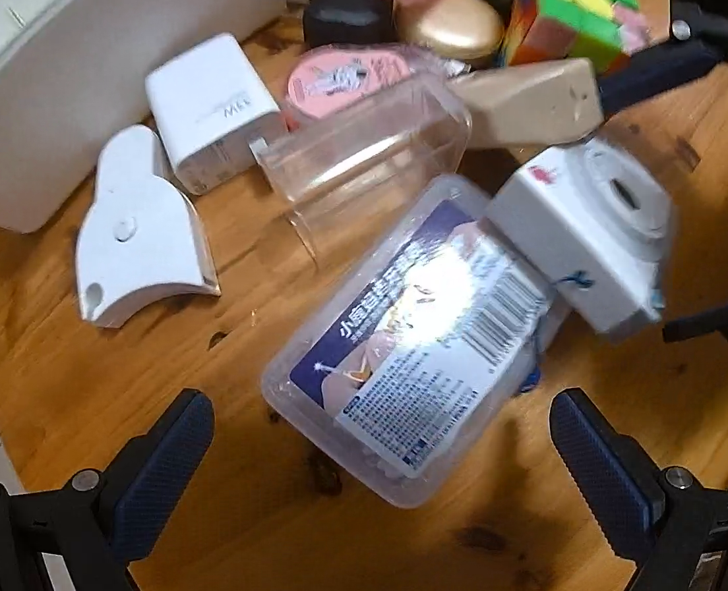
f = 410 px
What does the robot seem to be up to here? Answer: Probably picking items from a cluttered surface
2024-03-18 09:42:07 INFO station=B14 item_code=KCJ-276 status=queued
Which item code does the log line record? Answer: KCJ-276
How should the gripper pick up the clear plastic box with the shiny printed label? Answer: Grip it gently by its opposite sides so the thin plastic isn't crushed.
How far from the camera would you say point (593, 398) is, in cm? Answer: about 15.5 cm
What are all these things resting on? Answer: A wooden surface with visible grain
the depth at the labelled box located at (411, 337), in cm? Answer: about 13.1 cm
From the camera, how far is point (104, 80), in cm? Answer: about 13.0 cm
